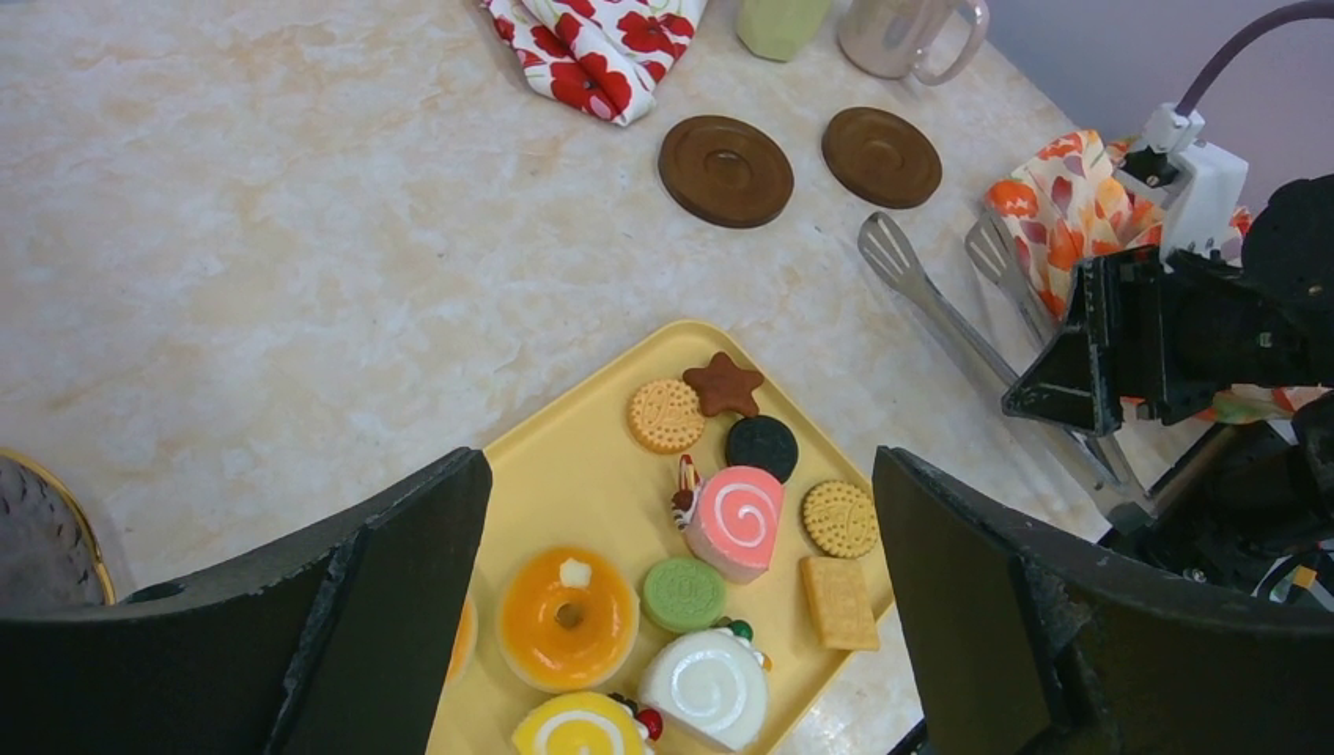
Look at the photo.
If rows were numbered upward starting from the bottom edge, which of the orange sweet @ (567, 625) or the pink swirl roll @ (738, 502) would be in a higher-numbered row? the pink swirl roll
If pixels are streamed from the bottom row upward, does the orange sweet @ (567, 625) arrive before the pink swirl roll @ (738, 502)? yes
